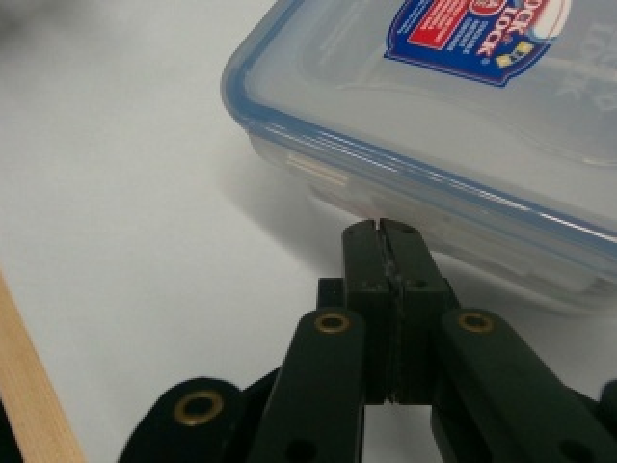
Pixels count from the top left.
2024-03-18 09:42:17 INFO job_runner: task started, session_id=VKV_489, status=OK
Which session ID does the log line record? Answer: VKV_489
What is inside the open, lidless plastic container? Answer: It isn't lidless; its lid is on.
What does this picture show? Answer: A black robotic gripper with its jaws closed is in front of a clear plastic container with a blue-edged lid on a white surface.
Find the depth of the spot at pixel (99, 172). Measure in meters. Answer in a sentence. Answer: From the viewpoint of this photo, the spot at pixel (99, 172) is 0.197 m away.
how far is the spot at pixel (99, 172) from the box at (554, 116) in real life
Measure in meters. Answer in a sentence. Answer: The direct distance between the box at (554, 116) and the spot at pixel (99, 172) works out to 0.185 m.
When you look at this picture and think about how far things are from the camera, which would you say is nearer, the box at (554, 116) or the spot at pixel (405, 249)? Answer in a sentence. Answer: Comparing the box at (554, 116) and the spot at pixel (405, 249), the smaller distance from the camera belongs to the spot at pixel (405, 249).
